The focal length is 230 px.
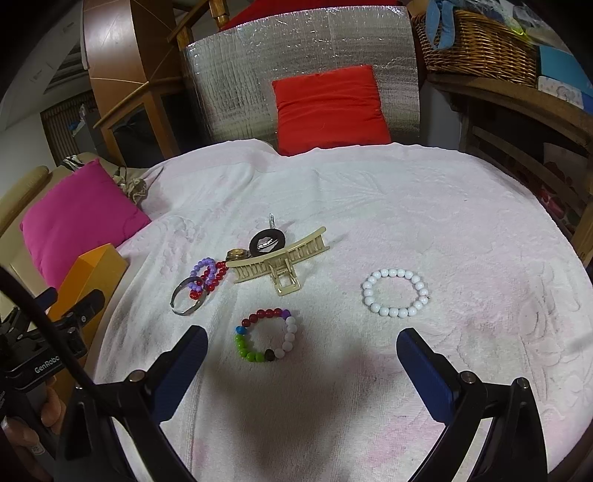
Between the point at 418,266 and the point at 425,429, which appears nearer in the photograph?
the point at 425,429

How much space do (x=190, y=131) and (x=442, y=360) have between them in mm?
1147

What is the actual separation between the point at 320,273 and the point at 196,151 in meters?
0.675

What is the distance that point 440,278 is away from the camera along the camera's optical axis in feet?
0.706

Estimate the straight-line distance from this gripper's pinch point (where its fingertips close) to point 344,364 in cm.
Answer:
7.8

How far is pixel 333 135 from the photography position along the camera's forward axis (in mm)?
659

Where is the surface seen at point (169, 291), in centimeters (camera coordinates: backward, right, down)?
(-29.2, -19.1, 4.4)

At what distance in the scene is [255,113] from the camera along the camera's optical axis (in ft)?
2.748

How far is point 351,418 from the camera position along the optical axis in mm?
141

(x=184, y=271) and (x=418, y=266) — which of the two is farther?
(x=184, y=271)

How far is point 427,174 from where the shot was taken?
0.387 metres

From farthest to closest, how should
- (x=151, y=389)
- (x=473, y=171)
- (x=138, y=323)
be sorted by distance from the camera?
1. (x=473, y=171)
2. (x=138, y=323)
3. (x=151, y=389)

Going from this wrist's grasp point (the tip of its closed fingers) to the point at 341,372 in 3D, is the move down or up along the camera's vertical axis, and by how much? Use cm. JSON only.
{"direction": "down", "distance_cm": 5.5}

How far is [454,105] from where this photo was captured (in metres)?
0.645

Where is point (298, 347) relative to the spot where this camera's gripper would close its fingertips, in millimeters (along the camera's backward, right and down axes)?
(-67, -2, 41)

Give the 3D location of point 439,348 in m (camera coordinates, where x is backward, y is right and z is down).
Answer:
(-0.162, 0.122, 0.076)

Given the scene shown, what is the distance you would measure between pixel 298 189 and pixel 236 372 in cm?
33.7

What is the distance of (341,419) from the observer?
143mm

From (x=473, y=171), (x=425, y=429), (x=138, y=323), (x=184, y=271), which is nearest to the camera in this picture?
(x=425, y=429)

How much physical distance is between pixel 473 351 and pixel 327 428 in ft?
0.469

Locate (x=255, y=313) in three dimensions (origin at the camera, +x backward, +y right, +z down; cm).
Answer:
(-23.4, -4.7, 5.5)

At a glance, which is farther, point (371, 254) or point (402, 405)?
point (371, 254)

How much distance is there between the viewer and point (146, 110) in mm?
621

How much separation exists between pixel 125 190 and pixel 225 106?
586mm

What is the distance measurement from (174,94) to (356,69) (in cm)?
77.2

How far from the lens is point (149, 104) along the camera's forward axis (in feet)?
1.971

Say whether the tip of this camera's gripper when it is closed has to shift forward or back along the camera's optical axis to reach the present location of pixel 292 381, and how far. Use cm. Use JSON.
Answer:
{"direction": "forward", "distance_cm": 4.4}
